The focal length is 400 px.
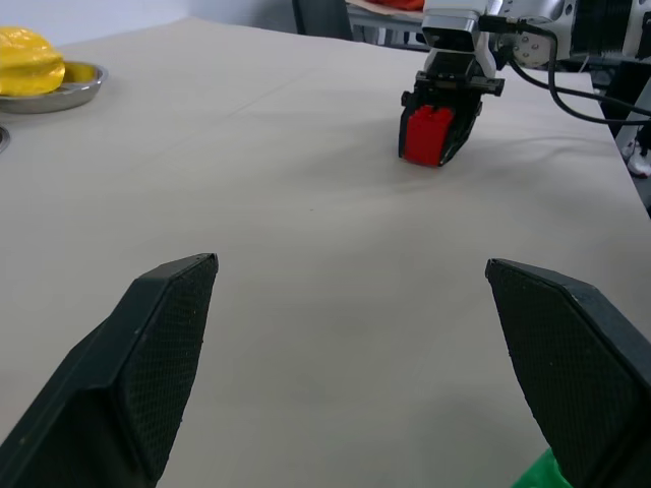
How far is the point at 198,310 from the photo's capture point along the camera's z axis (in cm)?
8.7

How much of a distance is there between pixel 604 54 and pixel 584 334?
370 millimetres

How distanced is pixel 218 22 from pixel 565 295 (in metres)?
1.002

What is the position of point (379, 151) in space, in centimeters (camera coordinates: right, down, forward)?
(5.2, -8.9, 38.5)

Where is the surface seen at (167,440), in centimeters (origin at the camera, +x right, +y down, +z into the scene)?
(-2.8, 3.5, 7.0)

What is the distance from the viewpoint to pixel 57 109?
0.423 meters

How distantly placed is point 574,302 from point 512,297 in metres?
0.020

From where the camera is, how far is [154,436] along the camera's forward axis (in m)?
0.065

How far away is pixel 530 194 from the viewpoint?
12.97 inches

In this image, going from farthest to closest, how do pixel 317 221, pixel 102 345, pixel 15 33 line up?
pixel 15 33
pixel 317 221
pixel 102 345

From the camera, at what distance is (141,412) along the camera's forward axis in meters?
0.062

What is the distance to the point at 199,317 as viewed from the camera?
0.088 metres

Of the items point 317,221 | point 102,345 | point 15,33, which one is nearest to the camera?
point 102,345

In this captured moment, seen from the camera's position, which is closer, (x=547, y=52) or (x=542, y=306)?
(x=542, y=306)

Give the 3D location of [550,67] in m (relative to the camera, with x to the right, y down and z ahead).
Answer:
(0.201, -0.159, 0.355)

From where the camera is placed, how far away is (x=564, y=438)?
70 millimetres

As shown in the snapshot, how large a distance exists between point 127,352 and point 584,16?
1.329 feet

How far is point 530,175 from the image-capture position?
0.356m

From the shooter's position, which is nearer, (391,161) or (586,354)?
(586,354)

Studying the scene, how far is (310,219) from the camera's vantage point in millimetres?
291

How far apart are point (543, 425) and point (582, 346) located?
0.066 ft

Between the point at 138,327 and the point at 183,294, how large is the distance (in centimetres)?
1.6
